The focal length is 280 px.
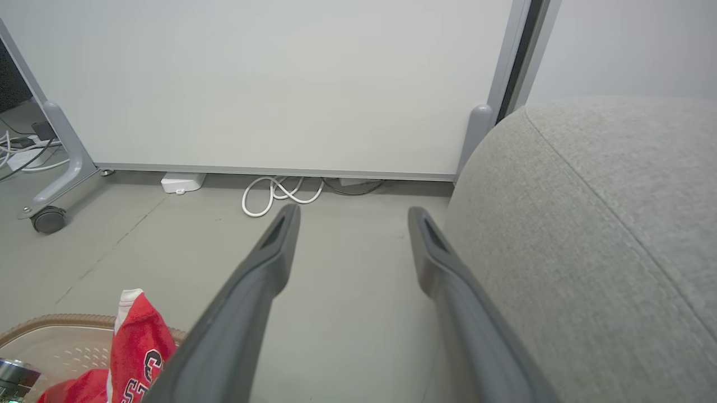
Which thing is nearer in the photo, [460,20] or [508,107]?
[460,20]

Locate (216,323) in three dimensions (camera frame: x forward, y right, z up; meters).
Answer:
(0.061, -0.031, -0.028)

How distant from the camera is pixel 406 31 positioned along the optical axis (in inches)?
18.06

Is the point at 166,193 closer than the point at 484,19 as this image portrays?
No

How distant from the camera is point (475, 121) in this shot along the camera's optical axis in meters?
0.54

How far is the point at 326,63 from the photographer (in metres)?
0.50

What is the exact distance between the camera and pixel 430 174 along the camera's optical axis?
0.64 meters

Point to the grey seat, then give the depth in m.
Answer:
(605, 224), 0.138 m

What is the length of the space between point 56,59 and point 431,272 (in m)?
0.84

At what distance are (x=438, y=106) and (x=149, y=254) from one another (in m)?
0.65

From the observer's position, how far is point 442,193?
0.70 metres

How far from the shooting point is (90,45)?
1.662ft

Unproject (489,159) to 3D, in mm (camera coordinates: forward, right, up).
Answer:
(264, 130, 40)

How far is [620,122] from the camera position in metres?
0.19

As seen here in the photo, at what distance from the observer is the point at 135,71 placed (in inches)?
21.04

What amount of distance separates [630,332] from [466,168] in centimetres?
24.4

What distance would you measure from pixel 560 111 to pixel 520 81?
12.76 inches

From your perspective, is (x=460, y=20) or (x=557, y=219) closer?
(x=557, y=219)
